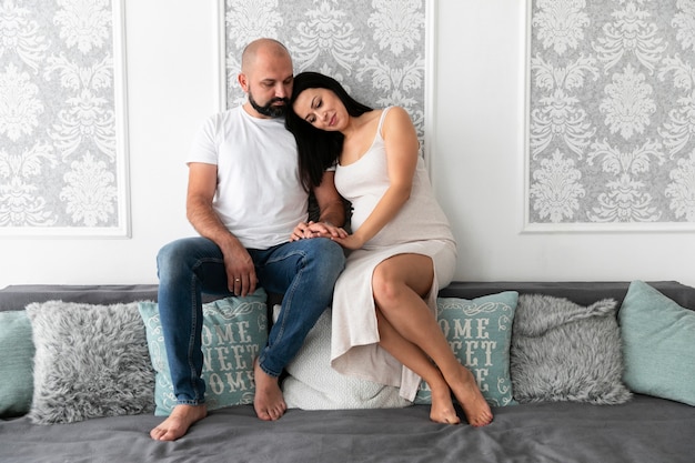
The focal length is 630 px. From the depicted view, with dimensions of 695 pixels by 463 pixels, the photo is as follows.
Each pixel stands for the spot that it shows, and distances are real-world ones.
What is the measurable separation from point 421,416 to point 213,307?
2.61 ft

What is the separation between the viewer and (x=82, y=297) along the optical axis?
2266 mm

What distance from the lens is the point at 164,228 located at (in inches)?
98.6

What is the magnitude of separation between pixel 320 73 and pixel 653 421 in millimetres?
1626

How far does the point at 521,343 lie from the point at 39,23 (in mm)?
2160

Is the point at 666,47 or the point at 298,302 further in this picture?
the point at 666,47

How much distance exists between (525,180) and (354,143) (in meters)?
0.72

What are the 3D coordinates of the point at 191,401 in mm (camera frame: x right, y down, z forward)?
(-479, 521, 1935)

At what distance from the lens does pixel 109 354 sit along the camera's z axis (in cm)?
205

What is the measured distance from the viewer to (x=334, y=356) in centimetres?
204

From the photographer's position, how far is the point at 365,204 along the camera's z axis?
231cm

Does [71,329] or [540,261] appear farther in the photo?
[540,261]

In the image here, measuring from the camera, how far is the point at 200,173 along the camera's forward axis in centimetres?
230

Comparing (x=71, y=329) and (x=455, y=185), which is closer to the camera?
(x=71, y=329)

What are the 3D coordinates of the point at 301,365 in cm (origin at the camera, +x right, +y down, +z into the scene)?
(-16, 45, 213)

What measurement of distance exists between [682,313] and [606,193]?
1.89 ft

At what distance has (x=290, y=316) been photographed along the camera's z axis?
2074 mm

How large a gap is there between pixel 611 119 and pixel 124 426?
2107mm

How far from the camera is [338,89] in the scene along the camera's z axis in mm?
2355

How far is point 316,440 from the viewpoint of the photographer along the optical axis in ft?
5.90

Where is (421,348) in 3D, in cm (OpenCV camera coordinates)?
(24, 38, 206)
